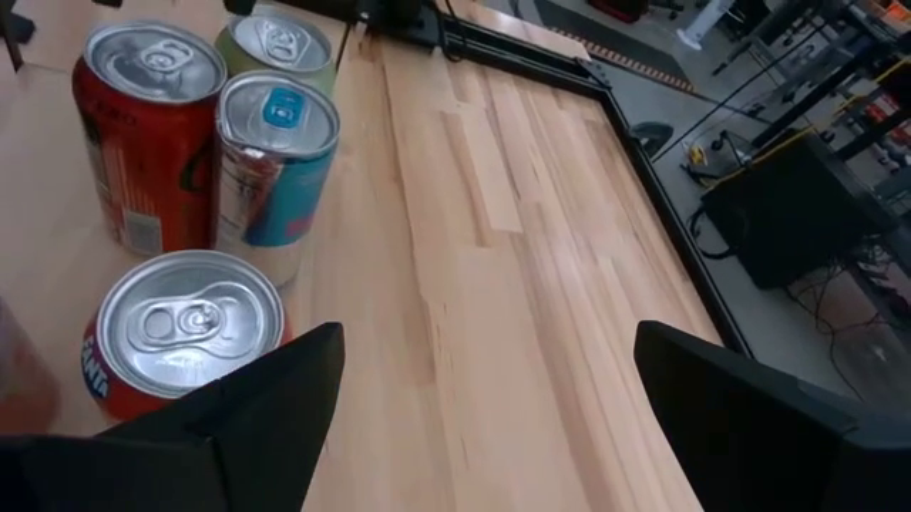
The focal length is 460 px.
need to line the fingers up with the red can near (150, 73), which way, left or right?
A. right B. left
B
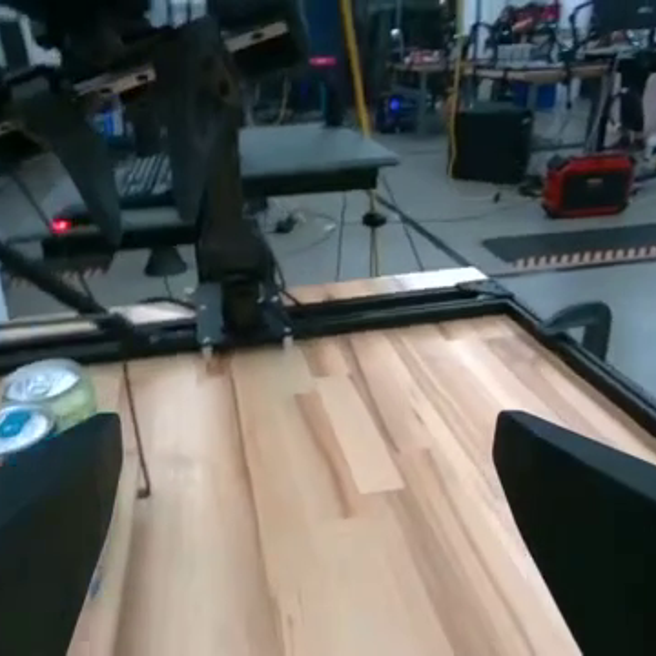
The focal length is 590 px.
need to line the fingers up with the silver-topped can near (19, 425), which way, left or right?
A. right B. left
B
